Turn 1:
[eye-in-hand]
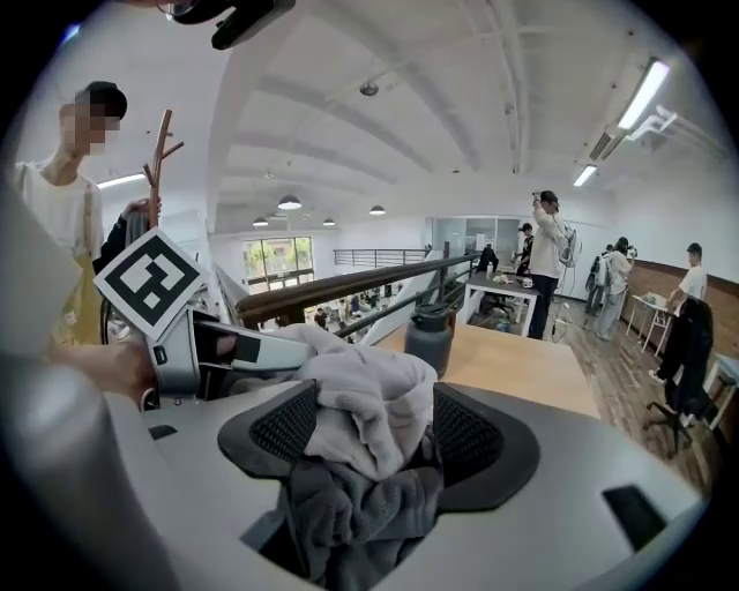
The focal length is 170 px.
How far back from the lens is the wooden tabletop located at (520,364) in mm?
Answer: 488 mm
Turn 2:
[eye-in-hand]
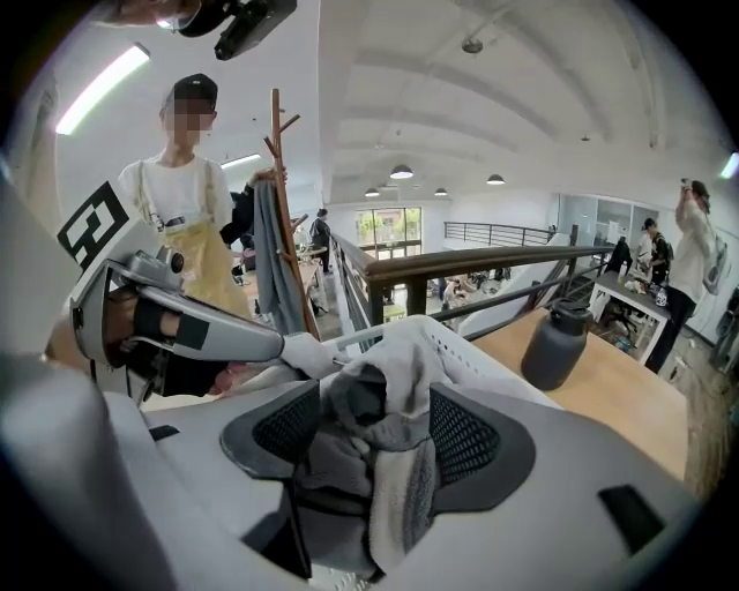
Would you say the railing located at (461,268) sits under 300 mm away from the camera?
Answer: No
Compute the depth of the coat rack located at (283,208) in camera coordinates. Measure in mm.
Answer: 560 mm
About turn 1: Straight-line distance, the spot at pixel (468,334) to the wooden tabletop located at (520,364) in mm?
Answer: 263 mm
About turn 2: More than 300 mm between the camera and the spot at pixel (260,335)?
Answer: No
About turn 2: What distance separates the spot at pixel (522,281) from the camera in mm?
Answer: 2621 mm
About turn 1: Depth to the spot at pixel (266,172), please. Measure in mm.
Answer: 2952 mm
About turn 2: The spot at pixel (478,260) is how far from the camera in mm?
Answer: 550 mm
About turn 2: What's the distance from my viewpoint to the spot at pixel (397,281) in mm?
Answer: 513 mm
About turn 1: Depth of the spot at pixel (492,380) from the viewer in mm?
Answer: 450 mm
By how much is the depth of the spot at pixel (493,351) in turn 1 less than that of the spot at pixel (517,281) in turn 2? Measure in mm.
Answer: 2020 mm
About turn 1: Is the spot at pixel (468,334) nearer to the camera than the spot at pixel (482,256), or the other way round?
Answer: The spot at pixel (468,334)
